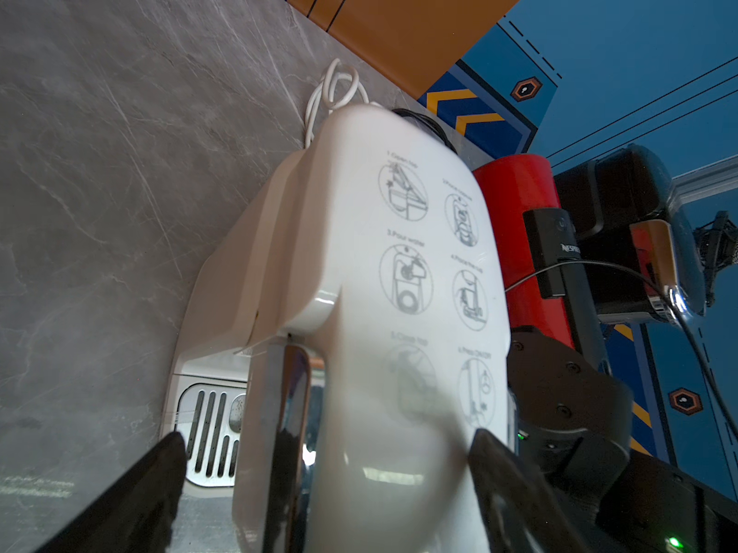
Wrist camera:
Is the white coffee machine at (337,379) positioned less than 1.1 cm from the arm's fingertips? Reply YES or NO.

NO.

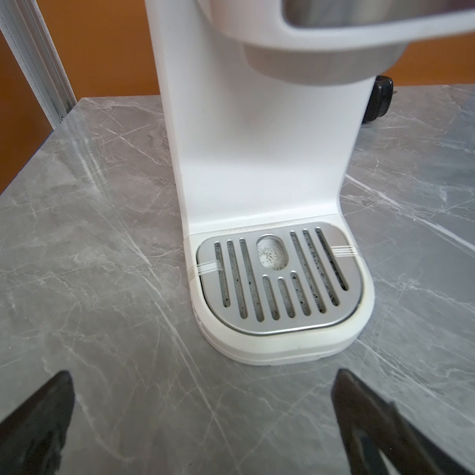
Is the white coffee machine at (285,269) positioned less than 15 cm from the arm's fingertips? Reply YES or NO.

YES.

